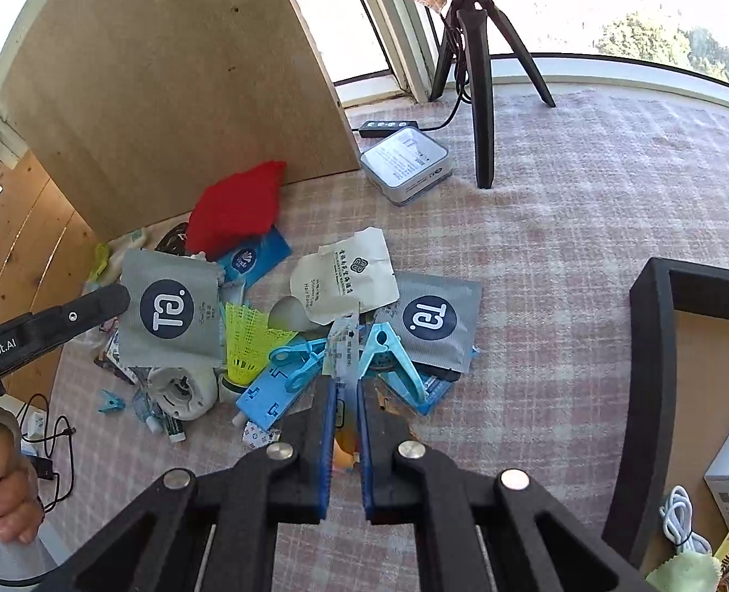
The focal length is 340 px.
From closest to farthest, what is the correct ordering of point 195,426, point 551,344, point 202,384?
1. point 551,344
2. point 202,384
3. point 195,426

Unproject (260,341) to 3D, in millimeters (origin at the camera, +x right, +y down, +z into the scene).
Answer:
(-79, 34, 247)

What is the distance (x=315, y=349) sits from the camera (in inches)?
9.75

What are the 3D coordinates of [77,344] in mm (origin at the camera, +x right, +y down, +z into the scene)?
(-480, 83, 411)

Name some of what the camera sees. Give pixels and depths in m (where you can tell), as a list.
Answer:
- container (646,370)
- thin sachet (346,343): 0.138 m
- grey sachet (169,310): 0.187 m

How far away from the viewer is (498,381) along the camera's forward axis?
20.6 cm

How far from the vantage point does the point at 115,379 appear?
1.101 ft

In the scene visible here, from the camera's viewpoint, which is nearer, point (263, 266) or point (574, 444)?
point (574, 444)

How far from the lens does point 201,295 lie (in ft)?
0.68

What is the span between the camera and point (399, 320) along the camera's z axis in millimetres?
230

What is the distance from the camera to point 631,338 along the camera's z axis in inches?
7.09

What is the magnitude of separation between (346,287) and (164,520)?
0.22m

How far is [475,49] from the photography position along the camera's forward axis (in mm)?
203

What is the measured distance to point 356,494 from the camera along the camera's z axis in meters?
0.20

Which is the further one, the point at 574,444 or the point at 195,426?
the point at 195,426

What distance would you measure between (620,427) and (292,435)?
0.681 feet

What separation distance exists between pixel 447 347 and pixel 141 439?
12.77 inches

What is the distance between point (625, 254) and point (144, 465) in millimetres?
485
